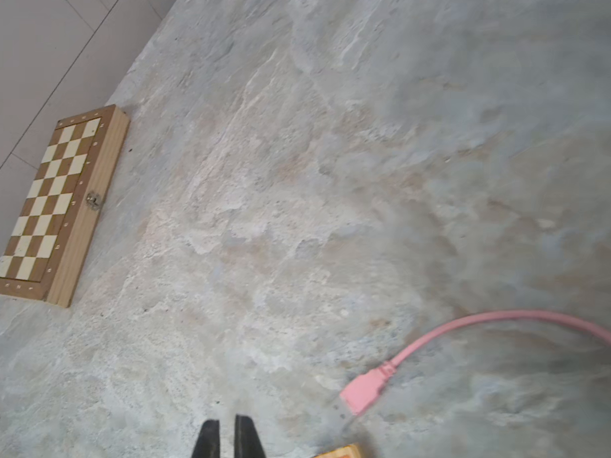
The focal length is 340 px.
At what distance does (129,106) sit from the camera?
16.78 inches

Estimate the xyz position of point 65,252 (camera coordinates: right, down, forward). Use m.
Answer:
(-0.261, 0.024, 0.316)

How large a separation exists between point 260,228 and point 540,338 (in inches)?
7.30

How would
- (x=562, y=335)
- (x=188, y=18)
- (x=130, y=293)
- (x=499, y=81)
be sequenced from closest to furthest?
(x=562, y=335)
(x=499, y=81)
(x=130, y=293)
(x=188, y=18)

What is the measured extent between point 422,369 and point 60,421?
0.312 meters

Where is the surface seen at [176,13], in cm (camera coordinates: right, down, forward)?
(-19.1, -29.5, 47.6)

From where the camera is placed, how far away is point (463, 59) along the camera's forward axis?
295mm

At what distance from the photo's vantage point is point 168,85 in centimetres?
41.4

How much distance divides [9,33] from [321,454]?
1.873ft

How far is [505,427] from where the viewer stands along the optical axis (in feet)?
0.647

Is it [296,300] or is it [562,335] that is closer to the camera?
[562,335]

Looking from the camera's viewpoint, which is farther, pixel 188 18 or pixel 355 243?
pixel 188 18

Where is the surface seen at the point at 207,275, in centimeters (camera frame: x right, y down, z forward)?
(-8.8, 4.0, 28.4)

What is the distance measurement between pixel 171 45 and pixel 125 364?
39.6 centimetres

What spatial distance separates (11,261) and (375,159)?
41.4 cm

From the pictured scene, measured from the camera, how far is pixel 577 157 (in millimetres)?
244

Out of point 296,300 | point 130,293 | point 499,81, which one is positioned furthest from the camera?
point 130,293

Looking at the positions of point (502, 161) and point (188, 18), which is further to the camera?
point (188, 18)

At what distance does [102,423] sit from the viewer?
0.835 ft

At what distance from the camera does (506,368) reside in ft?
0.681

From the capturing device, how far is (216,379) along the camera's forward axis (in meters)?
0.245

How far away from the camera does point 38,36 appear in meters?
0.405

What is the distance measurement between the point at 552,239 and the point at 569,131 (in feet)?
0.221
